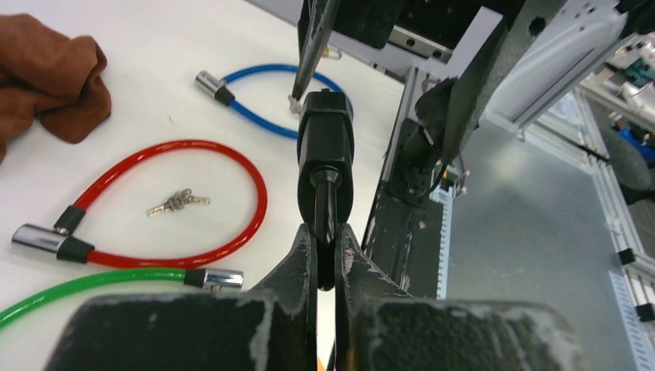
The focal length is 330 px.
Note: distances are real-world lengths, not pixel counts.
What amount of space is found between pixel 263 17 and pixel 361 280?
0.709 m

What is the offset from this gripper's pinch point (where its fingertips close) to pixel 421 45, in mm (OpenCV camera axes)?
(62, -115, 78)

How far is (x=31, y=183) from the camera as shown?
347 mm

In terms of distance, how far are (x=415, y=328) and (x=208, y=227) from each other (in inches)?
15.34

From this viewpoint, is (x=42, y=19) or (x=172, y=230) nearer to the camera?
(x=172, y=230)

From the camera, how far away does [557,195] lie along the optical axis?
693mm

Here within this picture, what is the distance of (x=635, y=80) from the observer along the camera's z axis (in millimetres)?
1139

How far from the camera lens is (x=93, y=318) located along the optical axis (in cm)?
3.4

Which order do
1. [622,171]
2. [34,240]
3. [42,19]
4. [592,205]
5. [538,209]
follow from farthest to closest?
[622,171] > [592,205] > [538,209] > [42,19] > [34,240]

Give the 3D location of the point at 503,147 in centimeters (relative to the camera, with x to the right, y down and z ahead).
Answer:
(37.3, -8.6, 72.3)

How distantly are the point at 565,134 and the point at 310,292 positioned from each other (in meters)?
1.018

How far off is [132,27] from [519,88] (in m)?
0.764

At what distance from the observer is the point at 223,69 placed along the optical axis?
0.545 metres

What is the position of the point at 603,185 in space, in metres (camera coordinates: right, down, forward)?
(0.649, -0.004, 0.792)

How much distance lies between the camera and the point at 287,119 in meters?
0.535

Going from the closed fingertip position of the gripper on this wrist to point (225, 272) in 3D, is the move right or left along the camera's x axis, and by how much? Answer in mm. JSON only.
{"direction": "left", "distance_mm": 111}

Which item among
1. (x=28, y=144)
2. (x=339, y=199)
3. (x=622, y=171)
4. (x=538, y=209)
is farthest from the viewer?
(x=622, y=171)

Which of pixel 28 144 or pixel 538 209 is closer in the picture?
pixel 28 144

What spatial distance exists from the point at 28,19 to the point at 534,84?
85.7 centimetres

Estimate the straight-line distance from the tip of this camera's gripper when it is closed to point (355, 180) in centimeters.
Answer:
36.9

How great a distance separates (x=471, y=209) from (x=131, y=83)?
1.846 feet

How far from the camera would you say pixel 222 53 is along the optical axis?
0.566m

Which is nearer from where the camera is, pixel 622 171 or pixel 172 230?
pixel 172 230

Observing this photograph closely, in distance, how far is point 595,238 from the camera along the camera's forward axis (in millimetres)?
655

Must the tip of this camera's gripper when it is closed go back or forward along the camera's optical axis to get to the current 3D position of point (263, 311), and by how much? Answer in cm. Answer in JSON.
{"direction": "back", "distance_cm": 11.5}

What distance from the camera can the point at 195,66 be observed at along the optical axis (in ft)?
1.727

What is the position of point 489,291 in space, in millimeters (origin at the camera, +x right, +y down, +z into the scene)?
(228, 152, 484)
